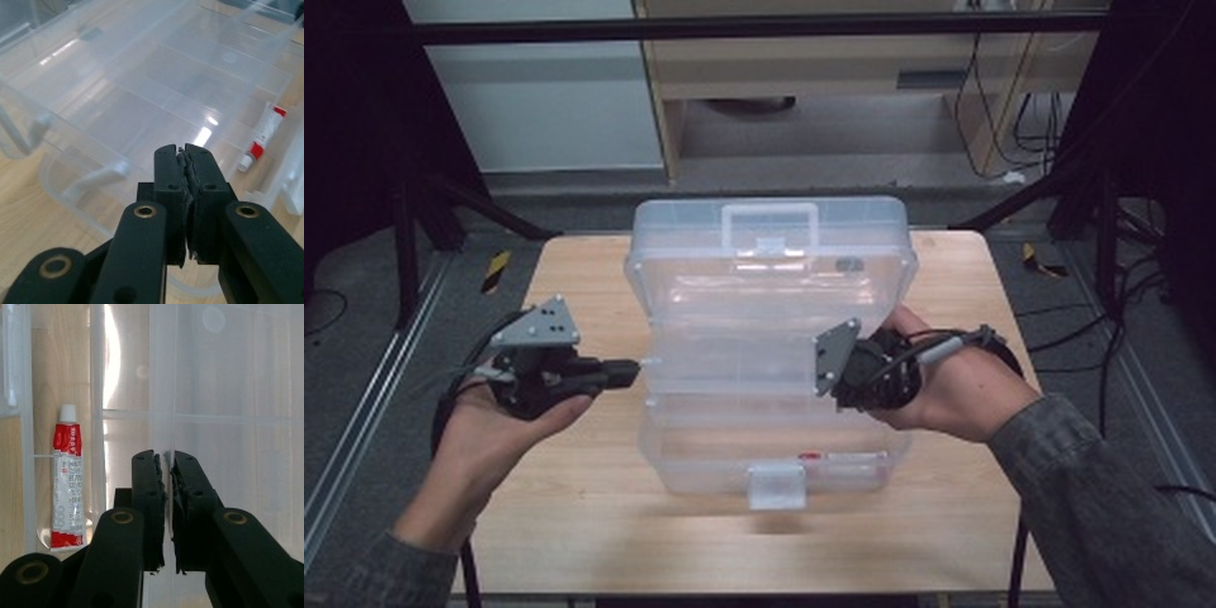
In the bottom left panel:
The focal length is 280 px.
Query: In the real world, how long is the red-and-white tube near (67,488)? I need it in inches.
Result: About 4.8 inches, I think.
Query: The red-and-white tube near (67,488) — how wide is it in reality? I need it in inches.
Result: Somewhere near 1.0 inches.
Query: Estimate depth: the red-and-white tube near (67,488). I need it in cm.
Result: The red-and-white tube near (67,488) sits about 23.2 centimetres away.
